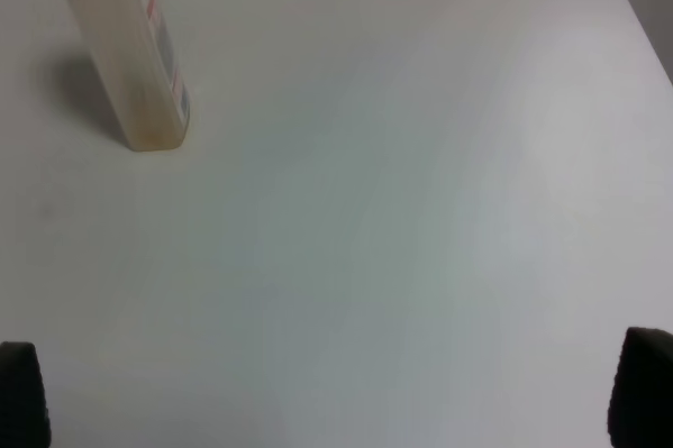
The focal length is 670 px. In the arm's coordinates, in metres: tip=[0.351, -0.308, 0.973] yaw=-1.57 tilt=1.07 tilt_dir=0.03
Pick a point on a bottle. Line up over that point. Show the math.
Bottle: pixel (134, 58)
Going straight down, the gripper lands: below the picture
Offset right in the picture ≈ -0.127 m
Offset up in the picture ≈ 0.312 m
Picture right, in the arm's axes = (cos(yaw), sin(yaw)) = (cos(-1.57), sin(-1.57)) = (0.001, -1.000)
Picture up, in the arm's axes = (-sin(yaw), cos(yaw)) = (1.000, 0.001)
Move = offset right × picture right + offset up × picture up = -0.127 × (0.001, -1.000) + 0.312 × (1.000, 0.001) = (0.312, 0.127) m
New position = tip + move = (0.351, -0.308) + (0.312, 0.127) = (0.663, -0.181) m
Distance to move = √(0.312² + 0.127²) = 0.337 m
Lined up before the move (within 0.02 m)? 0.337 ≥ 0.02, so no
